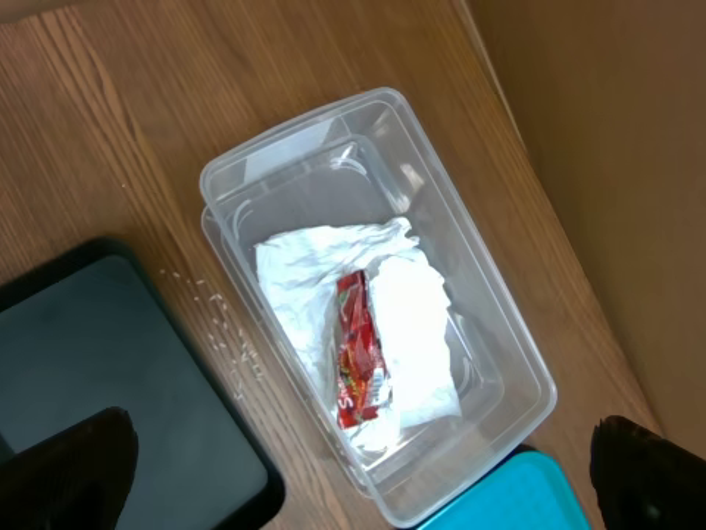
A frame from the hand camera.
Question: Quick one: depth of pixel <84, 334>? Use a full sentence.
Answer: The distance between the camera and pixel <84, 334> comes out to 40.1 centimeters.

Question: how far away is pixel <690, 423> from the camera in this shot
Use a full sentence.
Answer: Pixel <690, 423> has a depth from the camera of 52.7 centimeters.

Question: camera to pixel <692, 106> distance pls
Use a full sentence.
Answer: The distance between the camera and pixel <692, 106> comes out to 38.6 centimeters.

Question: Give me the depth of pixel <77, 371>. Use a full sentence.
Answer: The distance between the camera and pixel <77, 371> comes out to 39.7 centimeters.

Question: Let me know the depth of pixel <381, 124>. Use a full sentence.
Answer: Pixel <381, 124> sits 43.1 centimeters from the camera.

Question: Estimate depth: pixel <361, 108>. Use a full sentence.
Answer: In camera coordinates, pixel <361, 108> has a depth of 39.1 centimeters.

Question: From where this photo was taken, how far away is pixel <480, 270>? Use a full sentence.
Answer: The camera sees pixel <480, 270> at a depth of 41.5 centimeters.

